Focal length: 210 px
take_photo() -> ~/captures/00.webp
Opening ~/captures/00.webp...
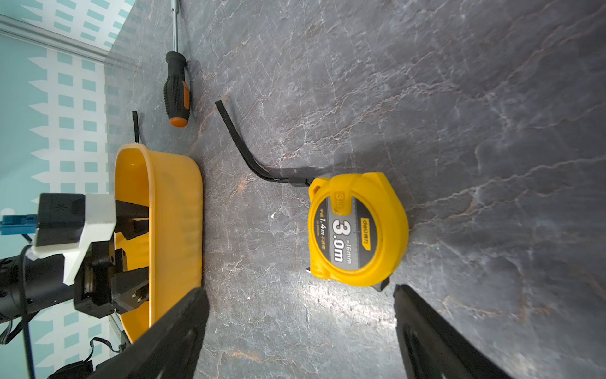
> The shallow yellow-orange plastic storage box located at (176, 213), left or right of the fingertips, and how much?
Left by 14.4cm
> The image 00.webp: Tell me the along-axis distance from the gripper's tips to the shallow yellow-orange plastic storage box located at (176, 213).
14.2cm
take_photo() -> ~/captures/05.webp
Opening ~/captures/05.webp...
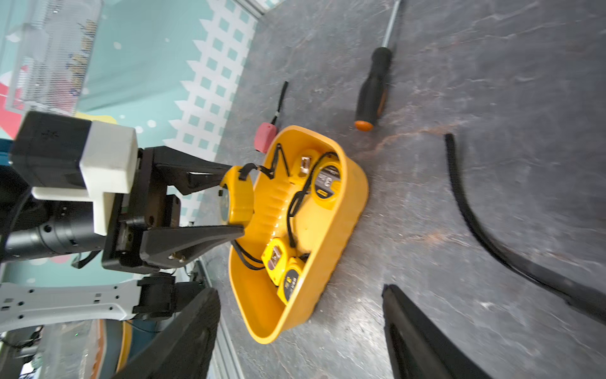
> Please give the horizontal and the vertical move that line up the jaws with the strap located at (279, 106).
Left by 4.5cm, up by 2.1cm
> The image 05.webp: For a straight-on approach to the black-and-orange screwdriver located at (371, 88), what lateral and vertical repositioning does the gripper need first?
Right by 8.5cm, up by 6.9cm
